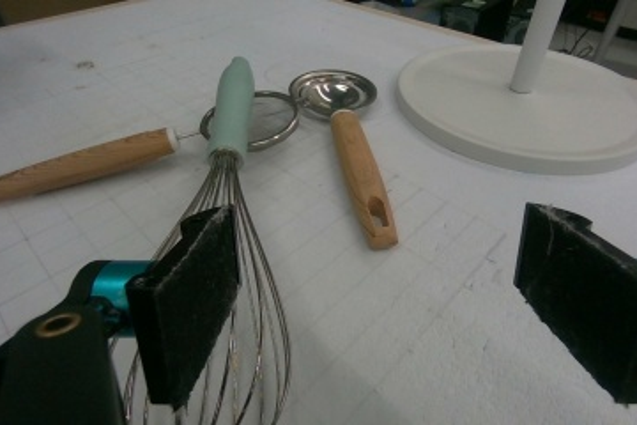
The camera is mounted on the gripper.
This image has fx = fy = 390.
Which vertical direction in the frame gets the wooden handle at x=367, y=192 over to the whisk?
down
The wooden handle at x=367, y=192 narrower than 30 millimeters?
Yes.
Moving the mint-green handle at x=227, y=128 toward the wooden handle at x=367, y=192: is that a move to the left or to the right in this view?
right
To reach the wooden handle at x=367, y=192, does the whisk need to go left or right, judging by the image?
right
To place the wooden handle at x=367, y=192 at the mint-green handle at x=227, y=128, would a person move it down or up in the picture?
up
